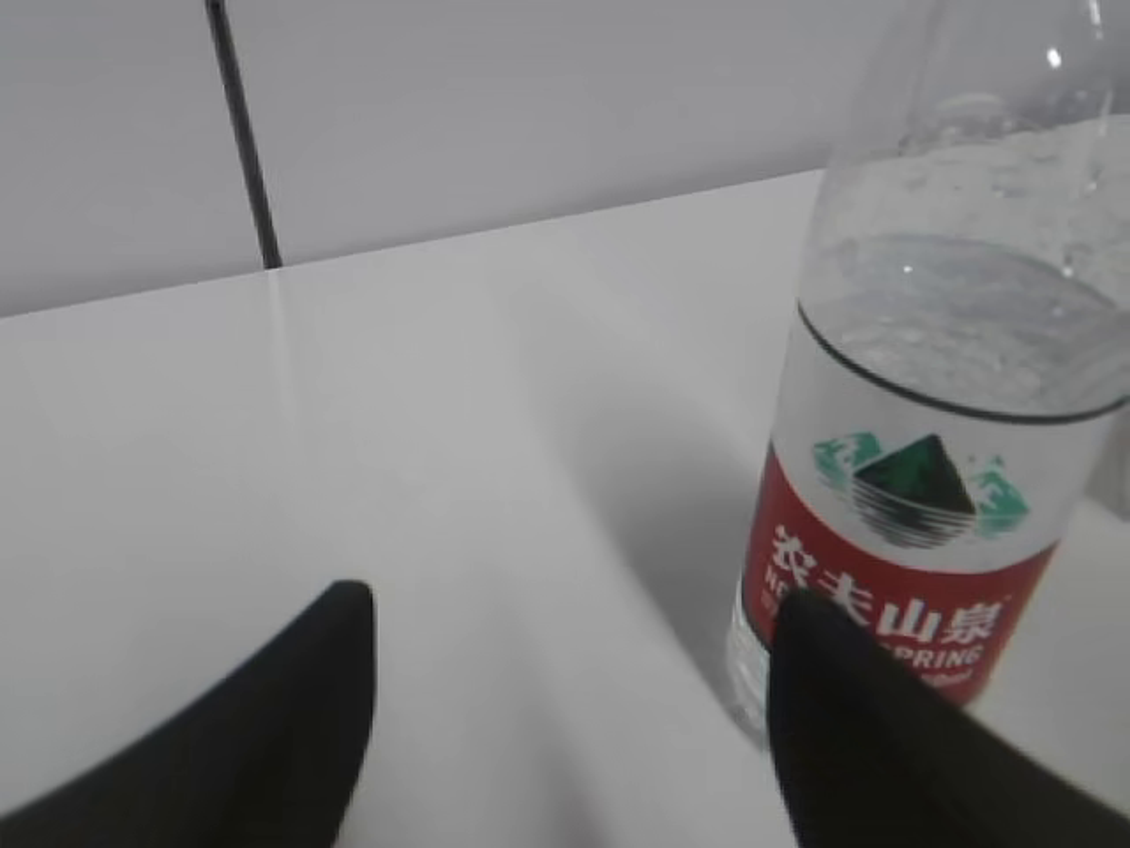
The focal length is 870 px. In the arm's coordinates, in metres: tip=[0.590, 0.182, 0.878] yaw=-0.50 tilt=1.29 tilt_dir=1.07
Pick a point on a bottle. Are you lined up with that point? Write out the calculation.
Bottle: pixel (950, 398)
Spot straight below the gripper: below the image
Error right in the image ≈ 0.063 m
Error up in the image ≈ 0.040 m
Image right, in the arm's axes = (cos(yaw), sin(yaw)) = (cos(-0.50), sin(-0.50)) = (0.878, -0.479)
Image up, in the arm's axes = (-sin(yaw), cos(yaw)) = (0.479, 0.878)
Move = error right × image right + error up × image up = 0.063 × (0.878, -0.479) + 0.040 × (0.479, 0.878) = (0.074, 0.005) m
New position = tip + move = (0.590, 0.182) + (0.074, 0.005) = (0.664, 0.187) m
Length of the move = √(0.074² + 0.005²) = 0.074 m
Lined up (within 0.02 m)? 0.074 ≥ 0.02, so no
